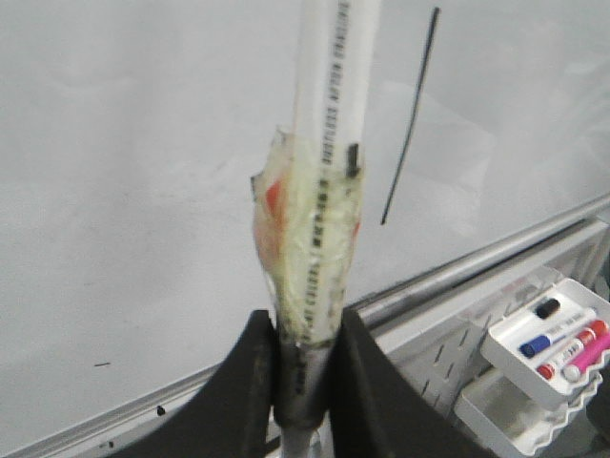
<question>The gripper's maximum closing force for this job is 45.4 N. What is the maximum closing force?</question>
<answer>The maximum closing force is 45.4 N.</answer>
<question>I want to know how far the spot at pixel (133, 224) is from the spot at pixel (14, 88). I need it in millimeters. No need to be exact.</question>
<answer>approx 47 millimetres</answer>
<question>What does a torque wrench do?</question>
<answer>It tightens a bolt or nut to a chosen torque.</answer>
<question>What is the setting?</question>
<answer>The camera is facing a whiteboard with a metal rail along its lower edge.</answer>
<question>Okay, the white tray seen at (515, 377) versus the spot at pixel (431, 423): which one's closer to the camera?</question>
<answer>The spot at pixel (431, 423) sits closer.</answer>
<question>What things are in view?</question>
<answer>A whiteboard with a metal rail, white trays, several markers, a black strip on the board, and a blurry white object with black parts close to the camera.</answer>
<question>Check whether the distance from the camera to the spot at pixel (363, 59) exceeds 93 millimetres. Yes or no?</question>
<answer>no</answer>
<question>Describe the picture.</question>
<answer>A blurry pale object with black parts fills the middle of the view, in front of a whiteboard with markers in a white tray at the lower right.</answer>
